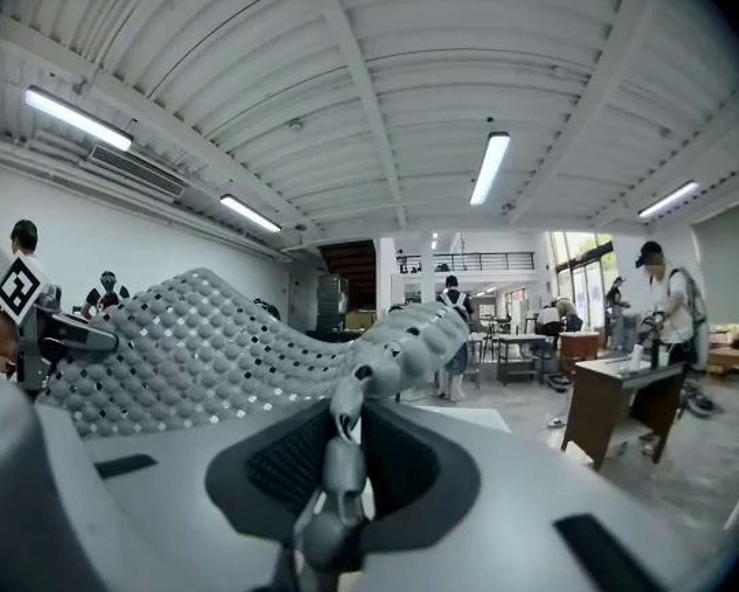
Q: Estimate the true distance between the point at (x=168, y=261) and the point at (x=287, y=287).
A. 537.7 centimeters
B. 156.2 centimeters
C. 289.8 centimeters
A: C
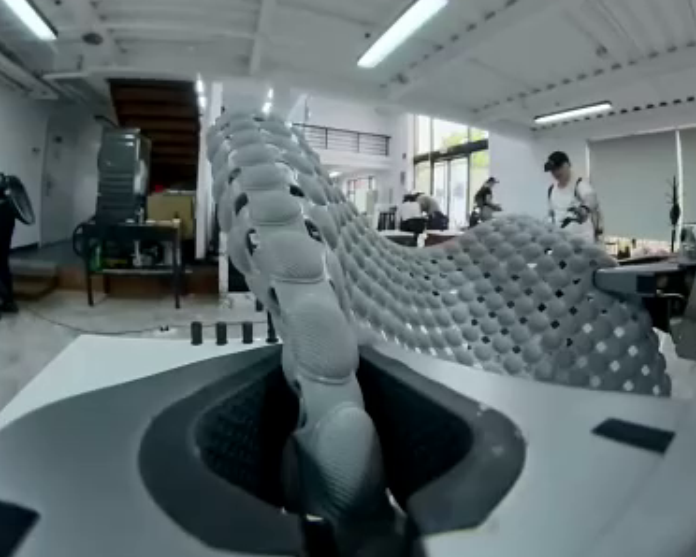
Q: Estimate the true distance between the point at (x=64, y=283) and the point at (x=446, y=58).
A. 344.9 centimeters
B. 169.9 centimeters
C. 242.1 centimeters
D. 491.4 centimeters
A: D
